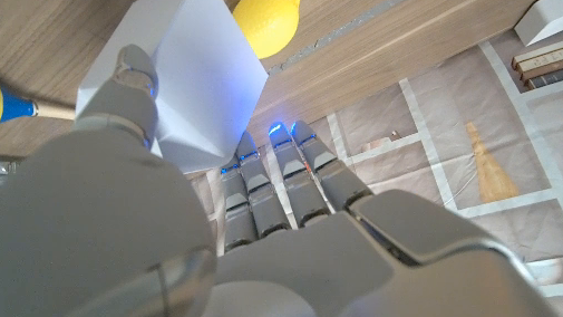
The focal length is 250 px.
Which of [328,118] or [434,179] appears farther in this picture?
[328,118]

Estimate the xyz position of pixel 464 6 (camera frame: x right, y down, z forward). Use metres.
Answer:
(0.282, -0.216, 0.414)

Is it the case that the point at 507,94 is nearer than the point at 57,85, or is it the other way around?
the point at 57,85

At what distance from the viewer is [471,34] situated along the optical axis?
1.626 feet

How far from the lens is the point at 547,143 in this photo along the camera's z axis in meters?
0.47

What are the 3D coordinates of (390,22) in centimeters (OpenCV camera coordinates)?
(16.1, -18.4, 39.0)

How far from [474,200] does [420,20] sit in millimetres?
317

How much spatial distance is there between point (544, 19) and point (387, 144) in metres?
0.30

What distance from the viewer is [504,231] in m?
0.46

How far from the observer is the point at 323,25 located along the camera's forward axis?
0.35 metres

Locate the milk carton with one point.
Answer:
(187, 67)

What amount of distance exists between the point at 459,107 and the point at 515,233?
0.23m

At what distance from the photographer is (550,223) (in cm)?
44.5

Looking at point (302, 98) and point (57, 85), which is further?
point (302, 98)

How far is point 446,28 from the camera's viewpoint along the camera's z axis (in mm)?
452

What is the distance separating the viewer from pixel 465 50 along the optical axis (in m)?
0.55

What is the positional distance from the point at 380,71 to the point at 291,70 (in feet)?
0.69

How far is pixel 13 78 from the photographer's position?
0.27m
